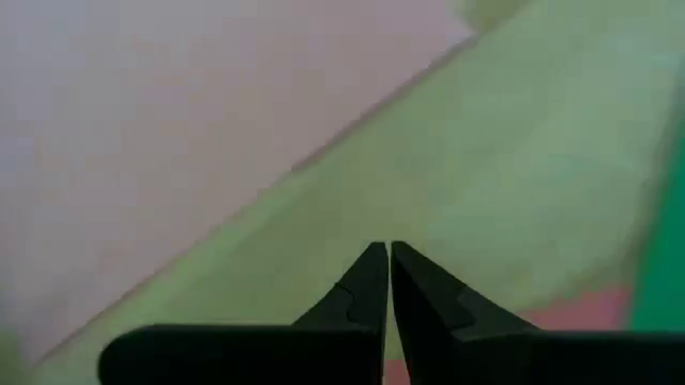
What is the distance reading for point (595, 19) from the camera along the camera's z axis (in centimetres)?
13.2

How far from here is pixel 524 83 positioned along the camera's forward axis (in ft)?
0.43

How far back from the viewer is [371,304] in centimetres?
6.4

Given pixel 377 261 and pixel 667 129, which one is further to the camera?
pixel 667 129

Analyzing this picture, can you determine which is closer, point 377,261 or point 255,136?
point 377,261

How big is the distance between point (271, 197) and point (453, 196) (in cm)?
6.8

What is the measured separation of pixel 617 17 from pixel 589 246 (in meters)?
0.09

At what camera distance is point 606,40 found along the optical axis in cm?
13.0

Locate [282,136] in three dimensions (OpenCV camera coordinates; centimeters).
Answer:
(-2.5, -2.3, 13.4)

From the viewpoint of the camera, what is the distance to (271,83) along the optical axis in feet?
0.45

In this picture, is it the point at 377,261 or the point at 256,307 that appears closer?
the point at 377,261

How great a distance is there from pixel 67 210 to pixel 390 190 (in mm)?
128

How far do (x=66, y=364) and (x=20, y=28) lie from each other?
14.7 centimetres

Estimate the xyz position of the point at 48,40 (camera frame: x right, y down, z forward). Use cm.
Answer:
(-13.1, -6.9, 15.2)

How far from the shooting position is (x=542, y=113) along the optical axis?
0.13 meters

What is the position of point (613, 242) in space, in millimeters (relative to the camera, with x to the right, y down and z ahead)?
(93, 16, 119)

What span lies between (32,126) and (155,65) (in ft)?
0.19

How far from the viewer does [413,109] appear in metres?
0.13

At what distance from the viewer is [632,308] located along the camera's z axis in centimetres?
11.5

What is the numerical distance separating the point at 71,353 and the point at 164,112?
0.10 metres

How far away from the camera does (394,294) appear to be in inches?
3.53
